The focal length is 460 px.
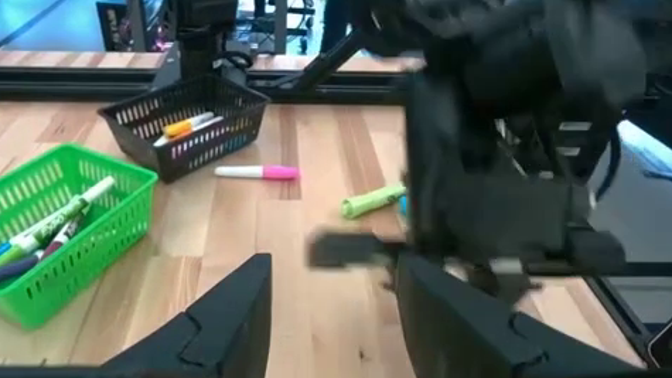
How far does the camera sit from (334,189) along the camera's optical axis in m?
0.472

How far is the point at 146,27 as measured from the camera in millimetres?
1843

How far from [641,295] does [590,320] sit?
1456 mm

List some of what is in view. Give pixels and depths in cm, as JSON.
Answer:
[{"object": "pink marker", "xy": [258, 170], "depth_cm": 47.5}]

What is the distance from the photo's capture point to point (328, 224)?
0.427 metres

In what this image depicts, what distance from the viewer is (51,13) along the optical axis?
11.490ft

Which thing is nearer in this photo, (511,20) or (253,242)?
(511,20)

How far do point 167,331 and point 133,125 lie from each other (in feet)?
1.592

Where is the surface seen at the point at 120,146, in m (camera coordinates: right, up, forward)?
(-0.233, 0.046, 0.478)

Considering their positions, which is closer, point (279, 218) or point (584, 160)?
point (279, 218)

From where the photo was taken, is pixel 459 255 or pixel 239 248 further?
pixel 239 248

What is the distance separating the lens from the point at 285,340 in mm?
320

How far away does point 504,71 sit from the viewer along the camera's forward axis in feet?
0.805

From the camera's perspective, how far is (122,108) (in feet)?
1.580

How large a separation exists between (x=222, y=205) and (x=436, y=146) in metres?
0.238

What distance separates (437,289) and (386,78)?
61.6 centimetres

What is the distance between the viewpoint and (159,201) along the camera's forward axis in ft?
1.420

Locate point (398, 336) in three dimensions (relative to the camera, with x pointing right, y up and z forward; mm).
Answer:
(44, -106, 333)
